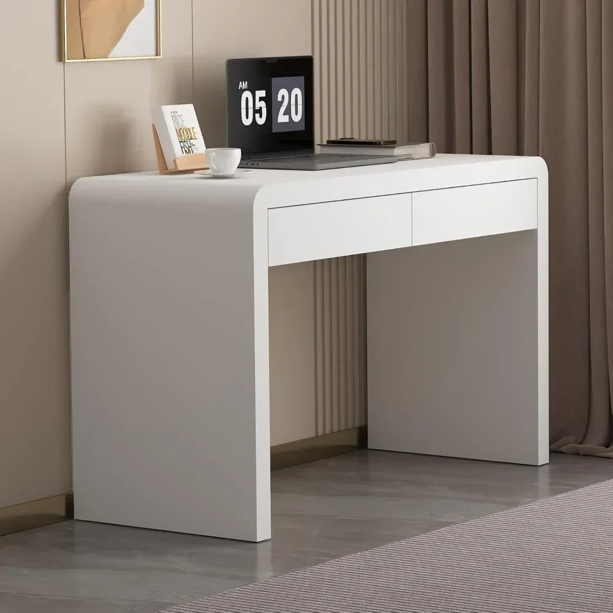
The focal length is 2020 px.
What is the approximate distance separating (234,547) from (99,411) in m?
0.49

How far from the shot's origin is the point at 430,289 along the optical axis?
5427 mm

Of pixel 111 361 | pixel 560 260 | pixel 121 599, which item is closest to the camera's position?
pixel 121 599

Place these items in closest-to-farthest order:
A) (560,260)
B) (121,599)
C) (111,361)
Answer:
(121,599), (111,361), (560,260)

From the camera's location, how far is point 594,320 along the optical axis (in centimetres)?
539

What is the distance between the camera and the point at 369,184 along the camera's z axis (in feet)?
14.4

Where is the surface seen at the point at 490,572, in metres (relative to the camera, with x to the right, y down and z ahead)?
(0.34, 0.50, 3.77)

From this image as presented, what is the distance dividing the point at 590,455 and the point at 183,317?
5.35ft

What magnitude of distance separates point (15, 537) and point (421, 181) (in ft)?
3.97

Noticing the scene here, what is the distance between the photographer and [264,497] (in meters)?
4.09

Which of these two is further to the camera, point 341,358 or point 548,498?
point 341,358

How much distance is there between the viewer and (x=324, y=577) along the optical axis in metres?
3.75

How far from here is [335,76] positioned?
544 cm

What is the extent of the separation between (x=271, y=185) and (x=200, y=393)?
1.54 ft

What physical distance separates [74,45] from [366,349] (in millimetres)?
1629

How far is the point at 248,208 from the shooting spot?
3.94 m

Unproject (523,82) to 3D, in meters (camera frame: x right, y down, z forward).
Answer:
(0.60, -0.62, 5.55)

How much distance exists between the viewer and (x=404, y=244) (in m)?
4.57

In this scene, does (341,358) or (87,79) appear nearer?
(87,79)

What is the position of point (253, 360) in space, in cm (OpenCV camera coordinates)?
(-11, 11, 401)

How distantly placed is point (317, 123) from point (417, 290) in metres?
0.53

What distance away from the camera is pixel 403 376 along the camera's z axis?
18.3ft

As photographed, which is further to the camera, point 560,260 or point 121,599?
point 560,260
